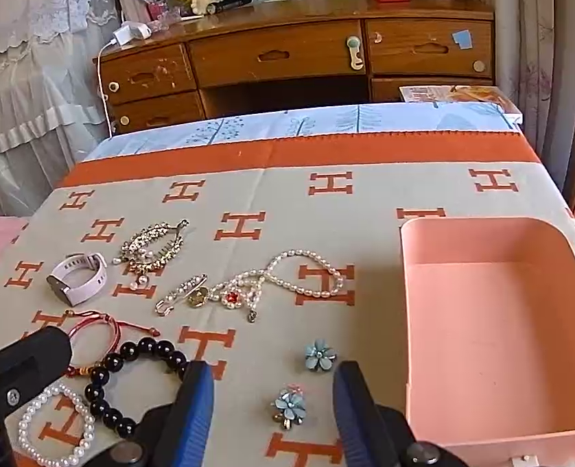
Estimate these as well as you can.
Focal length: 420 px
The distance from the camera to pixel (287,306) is 31.8 cm.
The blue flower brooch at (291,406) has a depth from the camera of 23.8 cm.
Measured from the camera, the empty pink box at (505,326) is 26.2 cm away.
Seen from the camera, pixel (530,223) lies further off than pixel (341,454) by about 6.4 cm.
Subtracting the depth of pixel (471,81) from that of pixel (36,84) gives 18.1 cm.
